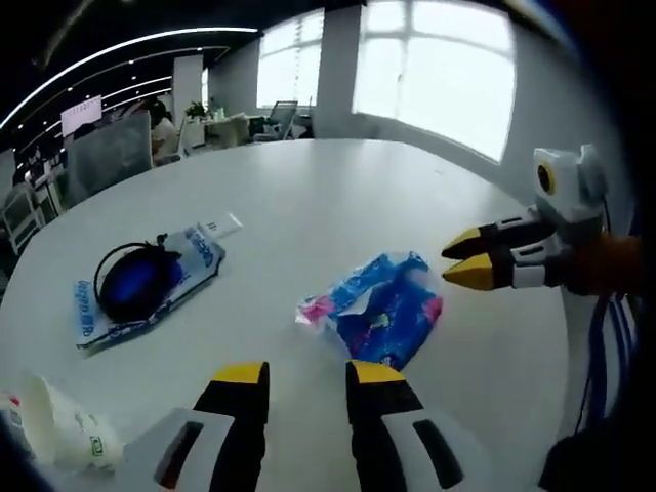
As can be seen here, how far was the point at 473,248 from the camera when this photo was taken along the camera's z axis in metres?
0.182

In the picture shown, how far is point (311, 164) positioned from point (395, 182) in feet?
0.721

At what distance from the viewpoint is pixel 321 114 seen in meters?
2.314

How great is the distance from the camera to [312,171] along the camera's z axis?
489mm

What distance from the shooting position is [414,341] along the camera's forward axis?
0.164m

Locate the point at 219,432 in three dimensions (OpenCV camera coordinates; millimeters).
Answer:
(-31, 53, 46)

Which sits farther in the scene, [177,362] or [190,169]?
[190,169]

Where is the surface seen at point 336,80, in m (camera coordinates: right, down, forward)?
(0.196, -2.101, 1.907)

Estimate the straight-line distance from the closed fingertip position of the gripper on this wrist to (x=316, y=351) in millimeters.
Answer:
63

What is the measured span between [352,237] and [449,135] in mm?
1903

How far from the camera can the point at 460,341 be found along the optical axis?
184 mm

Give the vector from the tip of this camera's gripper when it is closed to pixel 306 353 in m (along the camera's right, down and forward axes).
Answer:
(-0.009, 0.031, 0.054)

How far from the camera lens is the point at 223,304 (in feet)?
0.684

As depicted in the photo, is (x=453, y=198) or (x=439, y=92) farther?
(x=439, y=92)

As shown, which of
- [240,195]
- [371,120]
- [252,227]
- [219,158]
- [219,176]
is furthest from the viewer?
[371,120]

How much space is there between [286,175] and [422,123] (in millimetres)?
1869

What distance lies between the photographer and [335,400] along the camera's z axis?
14.7 cm

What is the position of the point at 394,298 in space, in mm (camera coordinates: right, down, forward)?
(63, 33, 175)

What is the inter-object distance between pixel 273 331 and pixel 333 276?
9.4 centimetres

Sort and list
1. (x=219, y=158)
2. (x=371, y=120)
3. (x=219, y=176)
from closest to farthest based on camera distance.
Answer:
(x=219, y=176) < (x=219, y=158) < (x=371, y=120)

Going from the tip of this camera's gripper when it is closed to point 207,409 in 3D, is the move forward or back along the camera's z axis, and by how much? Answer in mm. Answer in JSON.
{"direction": "back", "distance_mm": 67}

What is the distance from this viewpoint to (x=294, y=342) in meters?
0.185

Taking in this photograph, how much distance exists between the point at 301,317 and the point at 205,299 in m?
0.108

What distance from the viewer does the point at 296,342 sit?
0.606 ft

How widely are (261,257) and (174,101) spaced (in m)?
5.725

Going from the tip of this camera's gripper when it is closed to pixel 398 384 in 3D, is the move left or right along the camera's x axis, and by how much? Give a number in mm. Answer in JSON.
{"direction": "right", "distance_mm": 38}
